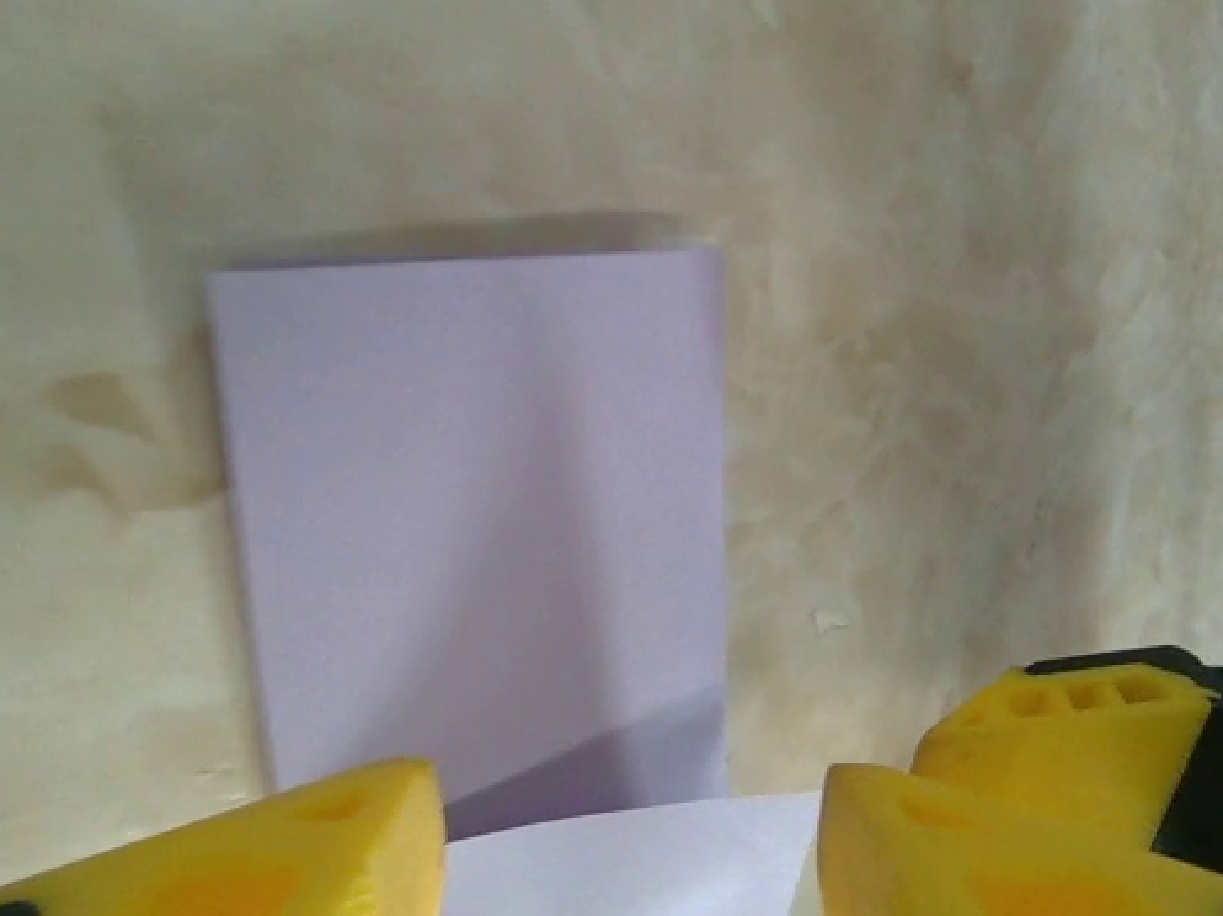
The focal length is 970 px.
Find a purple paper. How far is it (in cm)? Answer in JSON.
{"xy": [478, 441], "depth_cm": 17.1}
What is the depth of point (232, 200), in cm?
13.8
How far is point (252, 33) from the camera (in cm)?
13.8
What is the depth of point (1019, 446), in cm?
31.0
